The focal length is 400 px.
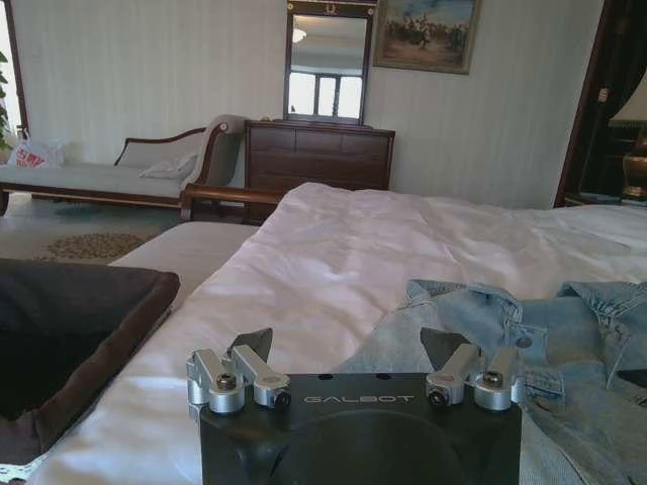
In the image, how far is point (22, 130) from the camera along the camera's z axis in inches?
146.23

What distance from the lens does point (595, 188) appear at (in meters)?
3.453

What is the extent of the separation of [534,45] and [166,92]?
3214mm

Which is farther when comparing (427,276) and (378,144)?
(378,144)

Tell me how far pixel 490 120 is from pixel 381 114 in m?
0.966

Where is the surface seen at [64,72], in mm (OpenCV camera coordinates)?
(-2352, -1585, 3561)

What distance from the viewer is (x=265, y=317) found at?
52.3 cm

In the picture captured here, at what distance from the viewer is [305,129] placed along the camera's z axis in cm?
311.9

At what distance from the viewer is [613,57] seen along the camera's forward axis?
10.392 ft

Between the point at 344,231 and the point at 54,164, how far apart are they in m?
3.283

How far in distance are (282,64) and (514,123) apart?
6.904 feet

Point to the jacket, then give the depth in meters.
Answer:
[565, 334], 0.542 meters

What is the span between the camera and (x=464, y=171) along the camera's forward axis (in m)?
3.642

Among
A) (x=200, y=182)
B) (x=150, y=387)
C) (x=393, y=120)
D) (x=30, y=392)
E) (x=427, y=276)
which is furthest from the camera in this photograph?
(x=393, y=120)

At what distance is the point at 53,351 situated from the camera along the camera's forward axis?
1.878ft

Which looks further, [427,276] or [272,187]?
[272,187]

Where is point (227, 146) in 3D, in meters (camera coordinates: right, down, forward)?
(-0.770, -0.809, 3.161)

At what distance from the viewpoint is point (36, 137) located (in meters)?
3.735
